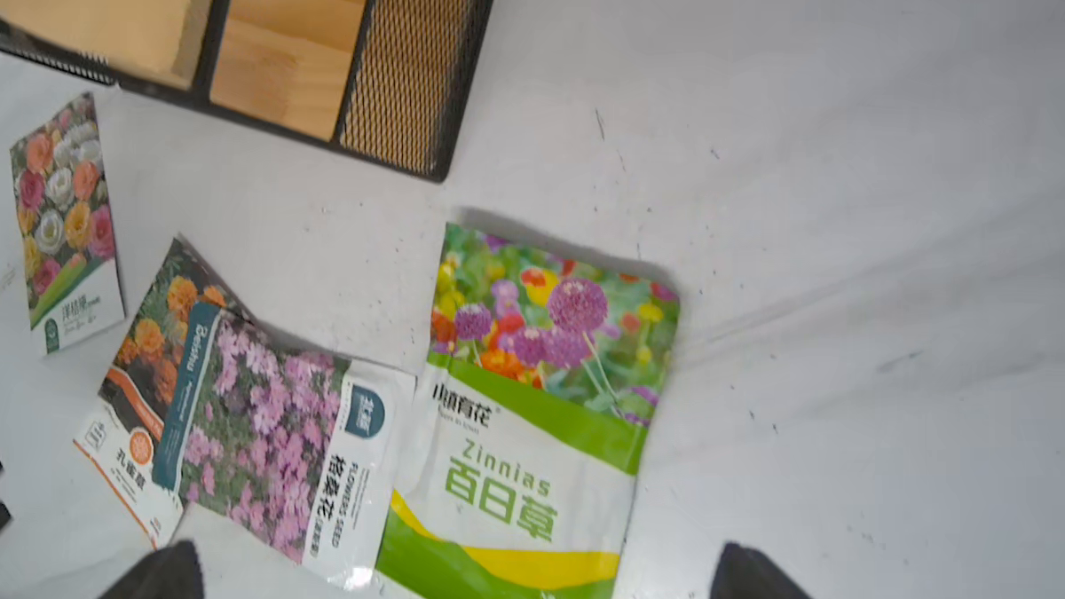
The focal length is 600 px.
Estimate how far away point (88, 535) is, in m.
0.448
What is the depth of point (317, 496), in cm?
34.9
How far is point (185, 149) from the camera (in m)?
0.416
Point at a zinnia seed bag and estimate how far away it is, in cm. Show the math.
Pixel: (551, 335)
Edges: (409, 428), (633, 484)
Apparent span = sqrt((633 - 409)**2 + (484 - 428)**2) = 231 px
Physical span ~ 11.7 cm
Depth = focal length * physical span / apparent span = 600 * 11.7 / 231 = 30.4 cm
